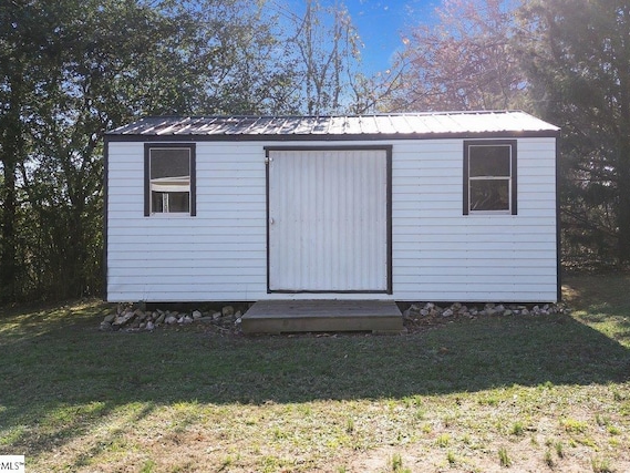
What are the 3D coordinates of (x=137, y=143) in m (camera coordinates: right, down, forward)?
(-2.36, -1.24, 6.75)

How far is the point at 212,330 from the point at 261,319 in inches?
32.7

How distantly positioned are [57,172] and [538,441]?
9303mm

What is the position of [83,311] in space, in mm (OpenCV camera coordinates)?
(-3755, 1223, 8237)

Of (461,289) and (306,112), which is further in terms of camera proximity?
(306,112)

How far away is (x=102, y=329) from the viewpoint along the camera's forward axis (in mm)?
6533

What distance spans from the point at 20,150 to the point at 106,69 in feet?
7.67

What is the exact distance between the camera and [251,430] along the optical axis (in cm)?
312

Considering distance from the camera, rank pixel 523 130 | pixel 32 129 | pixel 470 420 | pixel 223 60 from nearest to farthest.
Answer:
pixel 470 420 < pixel 523 130 < pixel 32 129 < pixel 223 60

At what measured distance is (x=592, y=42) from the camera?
10.2 metres

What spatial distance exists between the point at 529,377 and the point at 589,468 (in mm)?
1520

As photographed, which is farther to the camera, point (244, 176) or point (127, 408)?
point (244, 176)

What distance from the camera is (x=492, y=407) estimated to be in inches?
133

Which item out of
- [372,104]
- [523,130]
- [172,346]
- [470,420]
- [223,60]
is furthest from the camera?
[372,104]

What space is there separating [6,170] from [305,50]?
8.36 metres

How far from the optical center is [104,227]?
684 centimetres

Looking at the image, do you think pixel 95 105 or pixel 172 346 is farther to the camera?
pixel 95 105

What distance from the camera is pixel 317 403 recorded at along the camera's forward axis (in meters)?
3.56

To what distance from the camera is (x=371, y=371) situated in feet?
14.0

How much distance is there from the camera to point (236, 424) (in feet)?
10.5

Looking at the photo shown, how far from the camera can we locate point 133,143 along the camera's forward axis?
266 inches

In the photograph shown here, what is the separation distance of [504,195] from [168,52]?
780 cm

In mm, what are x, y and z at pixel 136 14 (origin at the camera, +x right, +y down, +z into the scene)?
(-3576, -4445, 10163)
